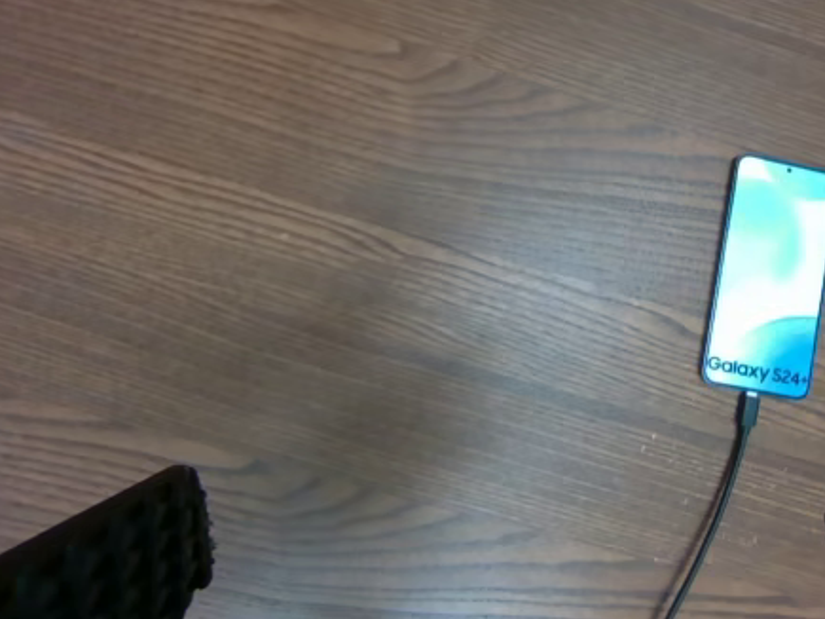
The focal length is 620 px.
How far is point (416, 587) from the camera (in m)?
0.388
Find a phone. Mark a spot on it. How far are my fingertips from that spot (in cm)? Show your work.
Where the fingertips would meet: at (497, 500), depth ≈ 9.5 cm
Phone: at (757, 357), depth ≈ 40.9 cm
Ahead = object depth − fingertip depth = 40.9 − 9.5 = 31.4 cm
Right of the fingertips ≈ 17.0 cm
Down from the fingertips ≈ 1.6 cm
Total distance = √(ahead² + right² + down²) = √(31.4² + 17.0² + 1.6²) = 35.7 cm
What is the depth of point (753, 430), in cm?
41.5
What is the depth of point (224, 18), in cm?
39.7
